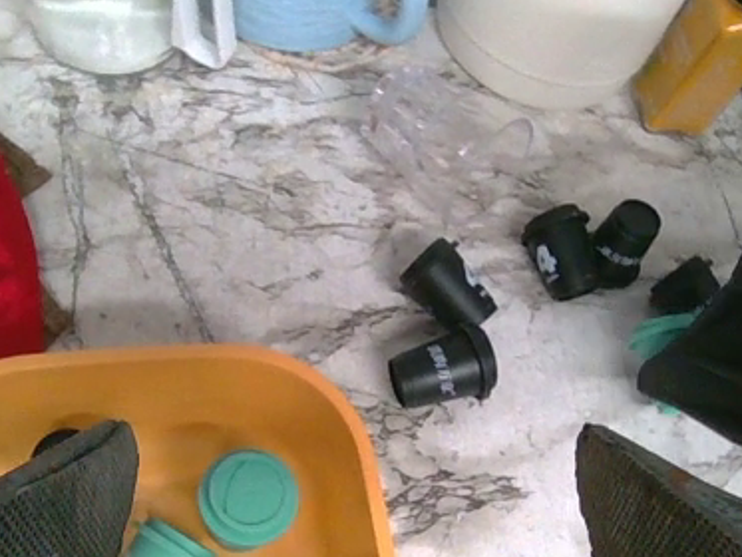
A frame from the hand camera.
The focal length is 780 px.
Is the orange plastic basket near (195, 402) left or right of the gripper, and by how much? (in mm) 59 left
How far ahead of the fingertips is the orange plastic basket near (195, 402), measured along the gripper's pointing direction? (in mm) 97
